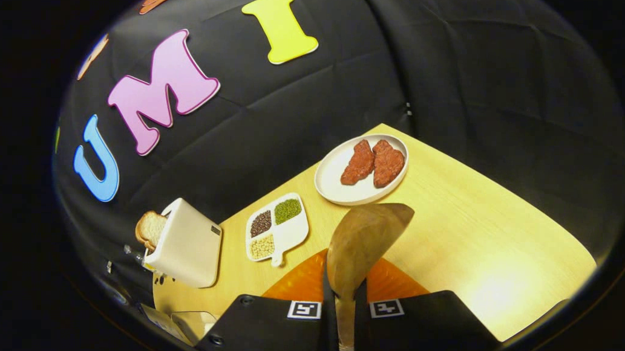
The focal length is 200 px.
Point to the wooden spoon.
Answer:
[365, 238]

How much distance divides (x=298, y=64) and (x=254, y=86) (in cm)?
15.2

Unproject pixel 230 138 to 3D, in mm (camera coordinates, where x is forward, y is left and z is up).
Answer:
(524, 244, 120)

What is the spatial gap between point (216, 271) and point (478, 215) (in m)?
0.532

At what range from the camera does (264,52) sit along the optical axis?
0.442 metres

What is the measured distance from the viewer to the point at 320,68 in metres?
0.516

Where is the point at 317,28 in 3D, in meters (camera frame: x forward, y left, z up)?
(0.443, 0.008, 0.527)

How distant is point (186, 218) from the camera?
1.257ft

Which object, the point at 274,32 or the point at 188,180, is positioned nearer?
the point at 274,32

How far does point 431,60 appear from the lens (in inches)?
18.08

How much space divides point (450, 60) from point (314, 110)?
0.509m

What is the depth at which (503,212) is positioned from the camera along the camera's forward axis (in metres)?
0.163

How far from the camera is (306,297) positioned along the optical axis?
0.249ft

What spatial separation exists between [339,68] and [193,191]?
654 millimetres

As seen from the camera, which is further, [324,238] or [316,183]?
[316,183]

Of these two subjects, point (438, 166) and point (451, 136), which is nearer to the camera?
point (438, 166)

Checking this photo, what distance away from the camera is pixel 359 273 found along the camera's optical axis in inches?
3.36

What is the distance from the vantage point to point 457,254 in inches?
6.84
